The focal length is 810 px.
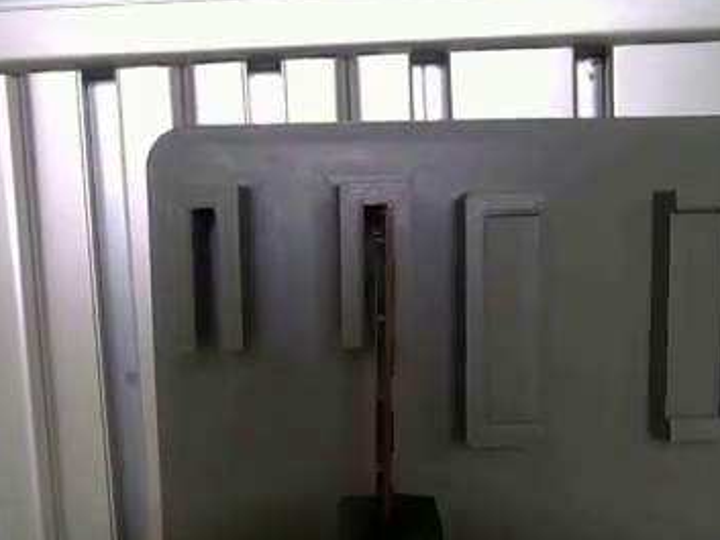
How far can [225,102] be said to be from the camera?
0.638 ft

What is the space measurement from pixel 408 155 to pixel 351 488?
0.264 ft

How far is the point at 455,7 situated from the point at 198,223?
0.081 m

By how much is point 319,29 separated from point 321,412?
92 mm

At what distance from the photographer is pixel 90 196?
19.4 cm

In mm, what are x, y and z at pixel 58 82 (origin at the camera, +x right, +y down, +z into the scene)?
(-73, -45, 193)

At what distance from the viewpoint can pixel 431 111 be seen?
198 mm

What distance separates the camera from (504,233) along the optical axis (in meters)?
0.184

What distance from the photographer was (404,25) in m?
0.196

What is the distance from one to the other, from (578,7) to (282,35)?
7.1 cm

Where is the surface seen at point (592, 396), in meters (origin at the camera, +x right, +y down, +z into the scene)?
(0.056, 0.031, 0.195)

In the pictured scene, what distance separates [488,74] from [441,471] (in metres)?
0.096

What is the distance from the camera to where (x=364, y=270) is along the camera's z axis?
18.5 cm

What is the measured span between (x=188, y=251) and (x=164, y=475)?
6.0 cm

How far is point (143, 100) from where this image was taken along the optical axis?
0.194 metres

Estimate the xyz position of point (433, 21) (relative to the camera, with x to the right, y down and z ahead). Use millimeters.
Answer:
(17, -59, 196)

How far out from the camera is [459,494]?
0.196 m

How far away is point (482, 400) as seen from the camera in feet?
0.609
